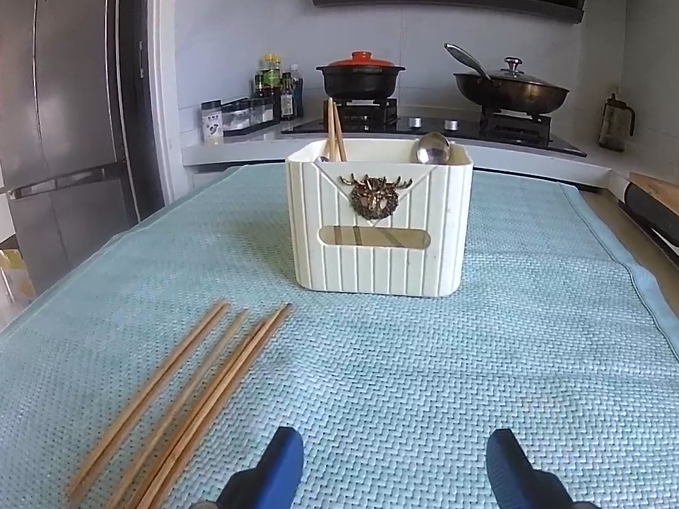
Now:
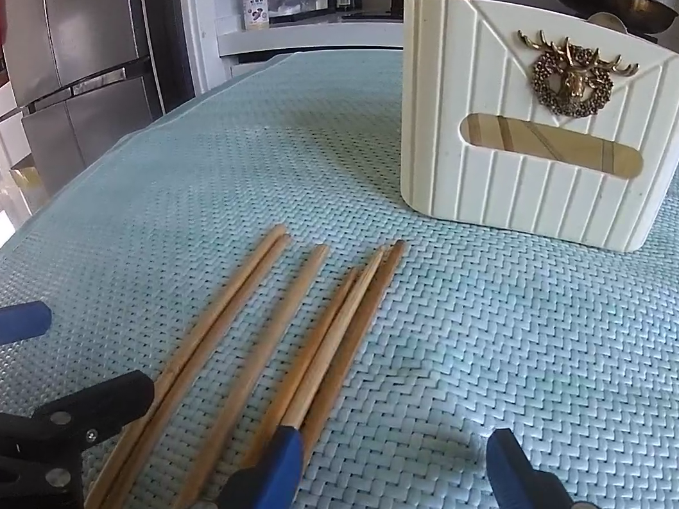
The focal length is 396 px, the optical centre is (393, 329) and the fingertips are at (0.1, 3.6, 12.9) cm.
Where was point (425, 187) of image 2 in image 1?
[306, 272]
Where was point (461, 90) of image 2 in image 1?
[315, 214]
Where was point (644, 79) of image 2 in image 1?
[418, 186]
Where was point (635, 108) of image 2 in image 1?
[416, 205]
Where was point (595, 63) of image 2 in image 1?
[385, 185]
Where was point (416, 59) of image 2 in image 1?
[292, 197]
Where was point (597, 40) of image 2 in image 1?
[385, 170]
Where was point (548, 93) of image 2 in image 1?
[361, 208]
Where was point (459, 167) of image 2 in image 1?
[322, 258]
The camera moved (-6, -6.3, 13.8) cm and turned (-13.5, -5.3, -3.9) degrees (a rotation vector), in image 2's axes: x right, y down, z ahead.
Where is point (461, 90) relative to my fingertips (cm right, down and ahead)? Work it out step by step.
In image 1: (315, 214)
Lens distortion: too large to triangulate
Depth ≈ 15.8 cm
Right of the camera ≈ 3.2 cm
Down from the camera ≈ -11.1 cm
Offset = (right, down, depth) − fingertips = (3.2, -11.1, 15.8) − (0.1, 3.6, 12.9) = (3.1, -14.7, 2.9) cm
If I closed now, would that point be between the fingertips? no
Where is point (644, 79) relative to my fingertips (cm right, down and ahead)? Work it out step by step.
In image 1: (418, 186)
Lens distortion: too large to triangulate
Depth ≈ 12.7 cm
Right of the camera ≈ 11.6 cm
Down from the camera ≈ -11.6 cm
Offset = (right, down, depth) − fingertips = (11.6, -11.6, 12.7) − (0.1, 3.6, 12.9) = (11.5, -15.2, -0.2) cm
If I closed now, would that point be between the fingertips? no
